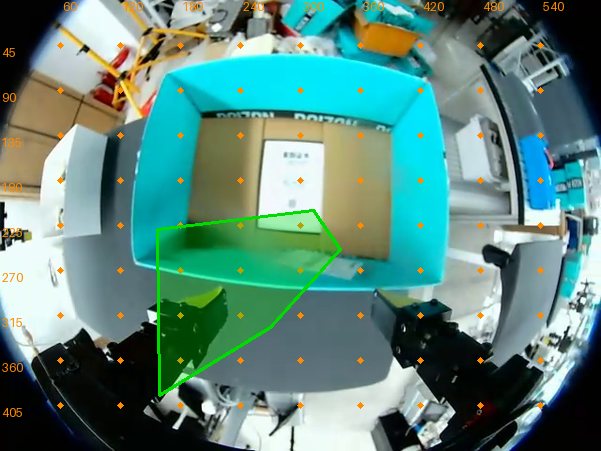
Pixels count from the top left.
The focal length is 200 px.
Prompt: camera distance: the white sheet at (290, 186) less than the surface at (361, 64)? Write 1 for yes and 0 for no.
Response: 0

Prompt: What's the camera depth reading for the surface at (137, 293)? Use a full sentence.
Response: As far as I can tell, the surface at (137, 293) is 34.7 centimeters from the camera.

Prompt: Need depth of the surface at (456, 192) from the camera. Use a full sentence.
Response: The estimated depth of the surface at (456, 192) from the camera is 34.5 centimeters.

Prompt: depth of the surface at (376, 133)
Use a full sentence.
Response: The surface at (376, 133) appears at a camera distance of 33.7 centimeters.

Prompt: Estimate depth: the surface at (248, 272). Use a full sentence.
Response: The z-distance from the camera to the surface at (248, 272) is 21.8 centimeters.

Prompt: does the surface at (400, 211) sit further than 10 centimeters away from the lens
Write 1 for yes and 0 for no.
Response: 1

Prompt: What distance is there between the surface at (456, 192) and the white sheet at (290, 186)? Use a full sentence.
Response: The distance from the surface at (456, 192) to the white sheet at (290, 186) is 36.9 centimeters.

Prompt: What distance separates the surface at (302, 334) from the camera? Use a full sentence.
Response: The camera sees the surface at (302, 334) at a depth of 34.9 centimeters.

